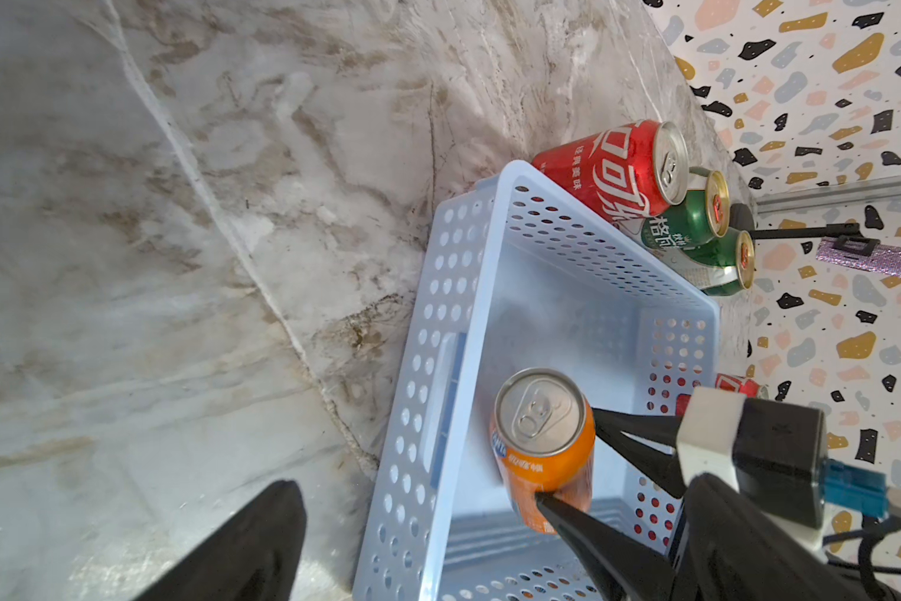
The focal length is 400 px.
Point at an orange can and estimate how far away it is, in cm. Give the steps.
Pixel: (542, 432)
Endpoints: (543, 368), (543, 532)
Span in pixels = 532 - 368 = 164 px
Real span: about 10.3 cm
Depth = focal length * real span / span in pixels = 400 * 10.3 / 164 = 25.1 cm
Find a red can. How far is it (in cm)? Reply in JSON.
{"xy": [624, 169], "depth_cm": 26.7}
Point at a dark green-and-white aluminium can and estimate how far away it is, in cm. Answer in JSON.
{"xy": [691, 223], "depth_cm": 32.3}
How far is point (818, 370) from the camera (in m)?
0.749
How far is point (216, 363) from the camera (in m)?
0.189
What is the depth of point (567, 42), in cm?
38.2
